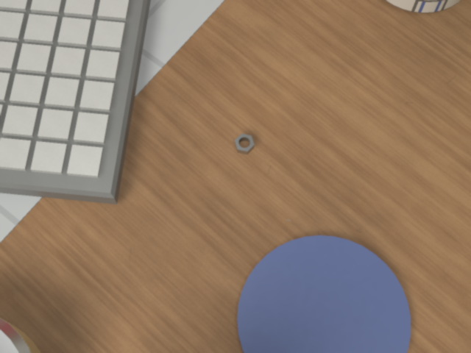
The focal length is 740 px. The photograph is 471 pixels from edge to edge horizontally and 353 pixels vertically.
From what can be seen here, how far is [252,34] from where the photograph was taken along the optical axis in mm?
434

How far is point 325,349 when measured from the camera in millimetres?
367

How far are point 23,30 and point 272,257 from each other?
0.188 m

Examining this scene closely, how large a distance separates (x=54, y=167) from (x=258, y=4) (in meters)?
0.156

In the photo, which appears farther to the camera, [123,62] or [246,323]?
[123,62]

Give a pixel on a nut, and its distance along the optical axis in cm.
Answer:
[244,138], 40.7 cm

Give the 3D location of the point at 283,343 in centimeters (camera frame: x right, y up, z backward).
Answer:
(2.4, -8.3, -36.7)

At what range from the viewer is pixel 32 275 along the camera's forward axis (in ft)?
1.255

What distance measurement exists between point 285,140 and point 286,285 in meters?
0.082

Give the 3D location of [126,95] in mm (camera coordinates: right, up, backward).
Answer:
(-59, 44, -402)

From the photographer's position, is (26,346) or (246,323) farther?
(246,323)

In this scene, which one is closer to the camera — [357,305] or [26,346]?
[26,346]

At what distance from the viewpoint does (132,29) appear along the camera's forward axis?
16.42 inches

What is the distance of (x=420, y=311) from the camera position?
37.8cm

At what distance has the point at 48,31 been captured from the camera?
413 millimetres

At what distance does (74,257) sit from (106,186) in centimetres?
4.0

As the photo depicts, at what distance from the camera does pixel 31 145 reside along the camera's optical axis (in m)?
0.391

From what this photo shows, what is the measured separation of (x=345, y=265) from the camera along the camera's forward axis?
382 millimetres
